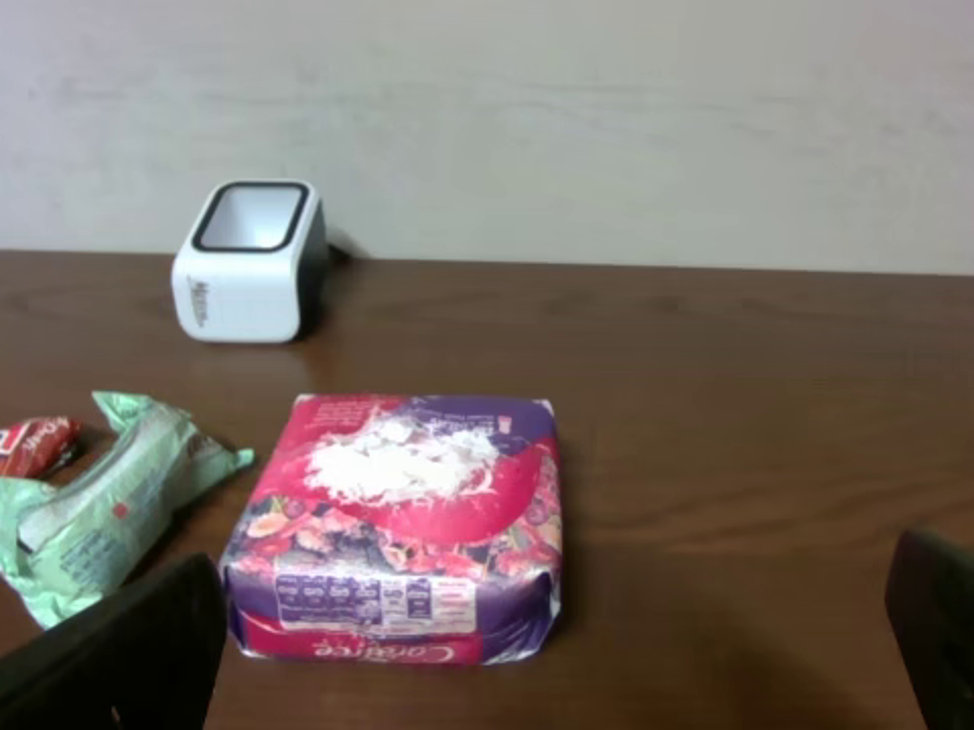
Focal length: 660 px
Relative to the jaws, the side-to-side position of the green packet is 0.193 meters left.
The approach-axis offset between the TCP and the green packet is 0.143 meters.
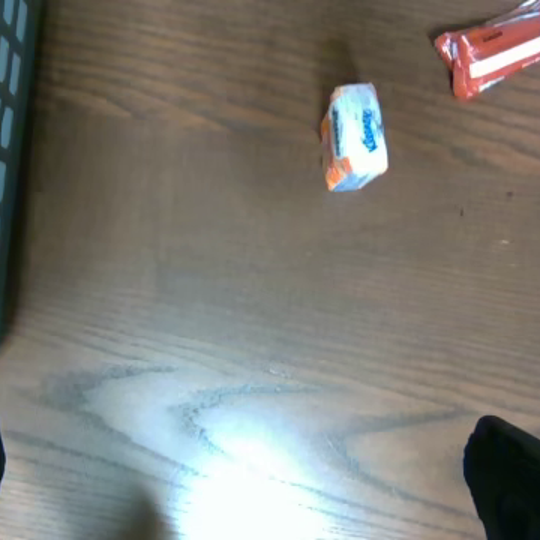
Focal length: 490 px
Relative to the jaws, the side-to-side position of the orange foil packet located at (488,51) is 0.182 meters right.
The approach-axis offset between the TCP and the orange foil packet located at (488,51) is 0.303 meters.
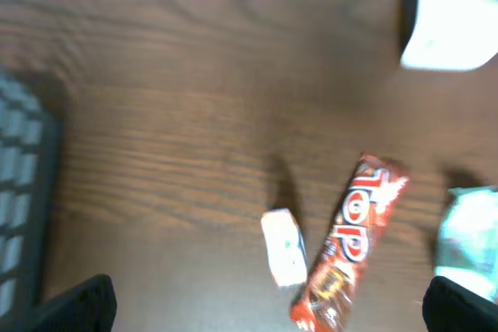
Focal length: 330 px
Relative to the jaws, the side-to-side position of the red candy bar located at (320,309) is 0.047 meters right.
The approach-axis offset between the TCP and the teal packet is 0.155 meters.
